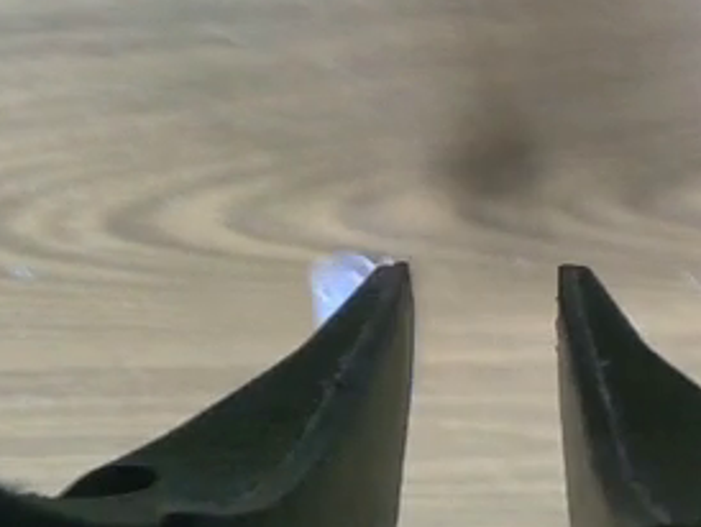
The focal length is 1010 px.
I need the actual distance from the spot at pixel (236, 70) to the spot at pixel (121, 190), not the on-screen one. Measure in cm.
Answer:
3.6 centimetres
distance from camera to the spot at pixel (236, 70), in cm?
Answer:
14.8 centimetres
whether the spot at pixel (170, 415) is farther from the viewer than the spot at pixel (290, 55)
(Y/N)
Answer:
Y
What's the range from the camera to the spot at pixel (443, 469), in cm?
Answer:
23.2 centimetres
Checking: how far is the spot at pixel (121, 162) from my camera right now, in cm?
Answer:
16.8 centimetres
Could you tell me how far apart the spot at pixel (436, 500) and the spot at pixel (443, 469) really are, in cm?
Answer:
1.5 centimetres
